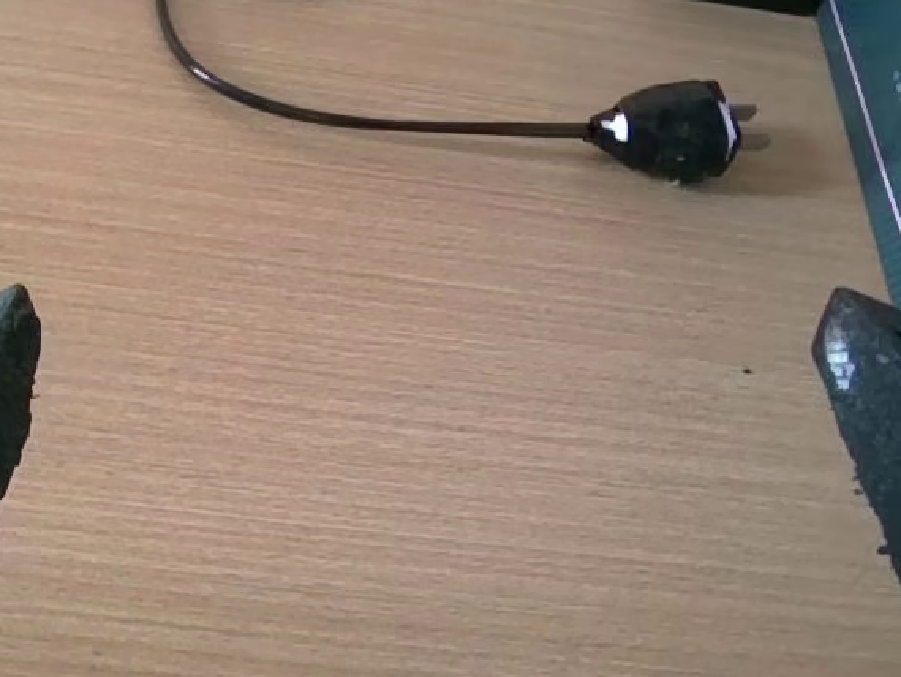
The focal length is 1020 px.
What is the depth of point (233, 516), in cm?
27.5
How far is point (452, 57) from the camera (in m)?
0.376
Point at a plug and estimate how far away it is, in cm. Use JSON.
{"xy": [671, 132], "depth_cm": 35.1}
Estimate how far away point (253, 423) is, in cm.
29.1
